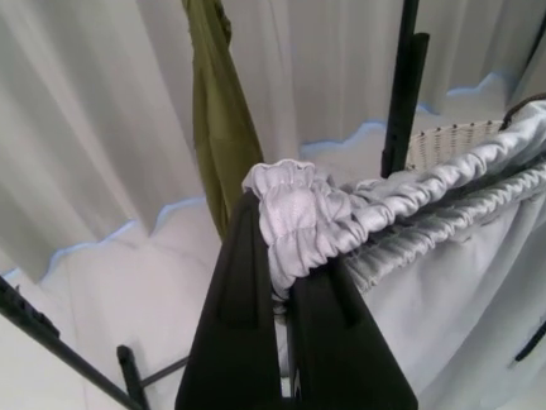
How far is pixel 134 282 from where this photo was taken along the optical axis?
1.279m

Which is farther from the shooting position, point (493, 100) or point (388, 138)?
point (493, 100)

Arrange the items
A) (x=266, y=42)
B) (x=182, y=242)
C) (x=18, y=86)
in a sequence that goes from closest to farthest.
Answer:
(x=18, y=86)
(x=266, y=42)
(x=182, y=242)

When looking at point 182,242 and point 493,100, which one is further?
point 493,100

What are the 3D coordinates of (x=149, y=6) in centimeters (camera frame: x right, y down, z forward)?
(-30.4, -48.7, 98.8)

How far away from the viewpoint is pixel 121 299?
1.240 meters

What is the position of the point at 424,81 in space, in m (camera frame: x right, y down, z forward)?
(0.554, -0.456, 1.588)

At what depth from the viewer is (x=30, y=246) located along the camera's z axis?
1.259 meters

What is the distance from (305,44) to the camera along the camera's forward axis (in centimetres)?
126.5

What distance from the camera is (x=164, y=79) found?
112.9 cm

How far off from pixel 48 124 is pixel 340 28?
90.0 centimetres

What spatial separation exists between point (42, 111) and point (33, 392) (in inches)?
30.48

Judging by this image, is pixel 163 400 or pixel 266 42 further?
pixel 266 42

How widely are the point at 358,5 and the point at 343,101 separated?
12.44 inches

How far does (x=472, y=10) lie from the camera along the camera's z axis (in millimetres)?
1466

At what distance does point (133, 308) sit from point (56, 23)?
2.638ft

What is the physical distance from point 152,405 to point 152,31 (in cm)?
96.5

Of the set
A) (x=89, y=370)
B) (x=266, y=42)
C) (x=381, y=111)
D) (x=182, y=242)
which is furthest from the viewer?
(x=381, y=111)

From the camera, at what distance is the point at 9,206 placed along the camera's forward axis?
116.5 cm

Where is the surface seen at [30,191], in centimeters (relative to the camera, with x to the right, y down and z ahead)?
(-74.0, -4.0, 118.3)

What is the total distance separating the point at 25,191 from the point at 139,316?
20.28 inches

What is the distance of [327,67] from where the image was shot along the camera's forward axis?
4.474ft

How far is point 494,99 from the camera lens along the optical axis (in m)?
1.723
